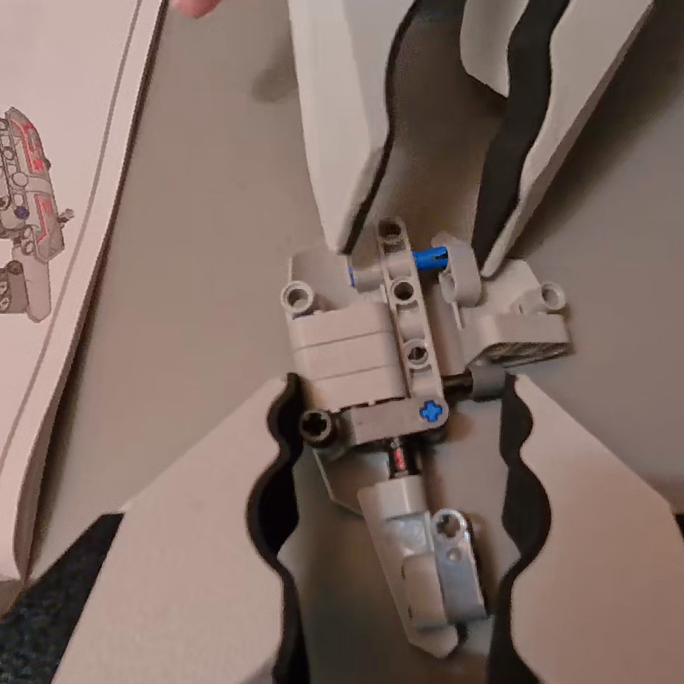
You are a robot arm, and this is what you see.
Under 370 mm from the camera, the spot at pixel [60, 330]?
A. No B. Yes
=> B
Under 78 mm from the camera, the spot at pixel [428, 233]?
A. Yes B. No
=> B
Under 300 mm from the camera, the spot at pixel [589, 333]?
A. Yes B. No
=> A
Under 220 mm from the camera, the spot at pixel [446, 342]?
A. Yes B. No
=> A
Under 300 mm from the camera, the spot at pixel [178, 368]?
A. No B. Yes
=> B
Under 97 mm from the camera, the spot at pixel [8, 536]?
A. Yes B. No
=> B
